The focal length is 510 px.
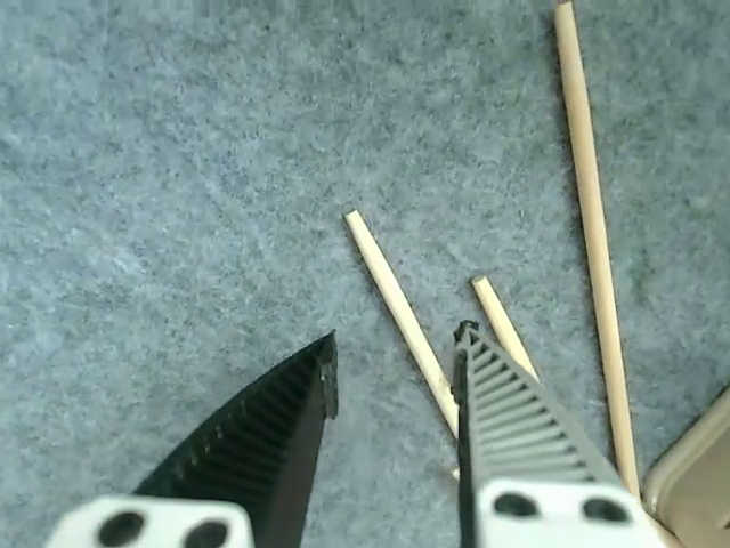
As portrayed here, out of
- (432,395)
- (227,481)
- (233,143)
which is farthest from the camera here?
(432,395)

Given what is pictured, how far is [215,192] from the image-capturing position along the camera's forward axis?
0.138 meters

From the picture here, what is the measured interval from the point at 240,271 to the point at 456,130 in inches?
2.80

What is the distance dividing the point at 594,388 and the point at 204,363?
12.1 centimetres

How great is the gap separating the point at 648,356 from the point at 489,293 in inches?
2.34

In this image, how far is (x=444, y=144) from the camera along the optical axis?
141 millimetres

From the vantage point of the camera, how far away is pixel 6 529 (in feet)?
0.500

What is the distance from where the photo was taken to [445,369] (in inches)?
6.20

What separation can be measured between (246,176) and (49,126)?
5.0 cm

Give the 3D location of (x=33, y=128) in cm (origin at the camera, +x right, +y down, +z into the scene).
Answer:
(-8.3, -3.7, 13.0)

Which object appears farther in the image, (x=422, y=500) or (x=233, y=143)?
(x=422, y=500)

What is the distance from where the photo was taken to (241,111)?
134mm

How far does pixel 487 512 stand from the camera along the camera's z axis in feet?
0.241

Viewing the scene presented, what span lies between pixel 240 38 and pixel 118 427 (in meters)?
0.113

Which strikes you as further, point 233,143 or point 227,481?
point 233,143

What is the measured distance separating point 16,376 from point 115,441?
33 millimetres

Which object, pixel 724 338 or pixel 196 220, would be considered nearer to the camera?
pixel 196 220

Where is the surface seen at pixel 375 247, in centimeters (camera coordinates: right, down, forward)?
(0.3, -0.7, 14.3)

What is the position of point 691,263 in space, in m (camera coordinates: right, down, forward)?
(0.099, -0.003, 0.157)

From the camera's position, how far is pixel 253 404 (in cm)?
10.5

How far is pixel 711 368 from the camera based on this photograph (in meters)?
0.167

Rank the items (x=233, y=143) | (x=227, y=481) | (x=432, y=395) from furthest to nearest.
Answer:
(x=432, y=395) > (x=233, y=143) > (x=227, y=481)

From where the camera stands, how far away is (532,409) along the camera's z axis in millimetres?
96
